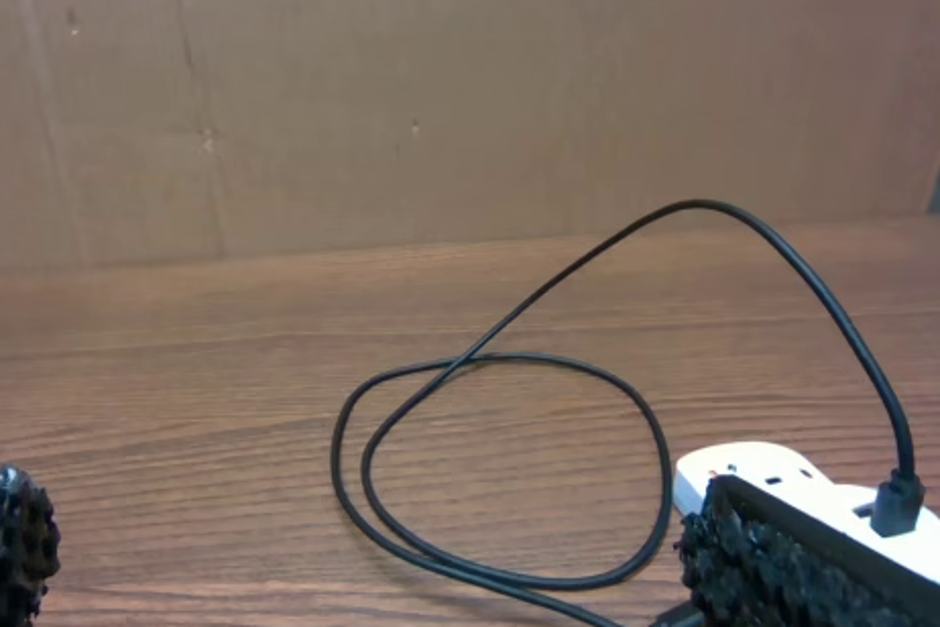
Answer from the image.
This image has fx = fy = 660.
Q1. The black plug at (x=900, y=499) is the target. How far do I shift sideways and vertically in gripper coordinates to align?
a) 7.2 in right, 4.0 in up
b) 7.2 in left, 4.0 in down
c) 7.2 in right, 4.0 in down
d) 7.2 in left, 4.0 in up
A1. c)

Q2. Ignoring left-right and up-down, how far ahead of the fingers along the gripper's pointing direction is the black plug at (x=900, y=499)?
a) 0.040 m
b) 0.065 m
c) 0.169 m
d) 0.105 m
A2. d)

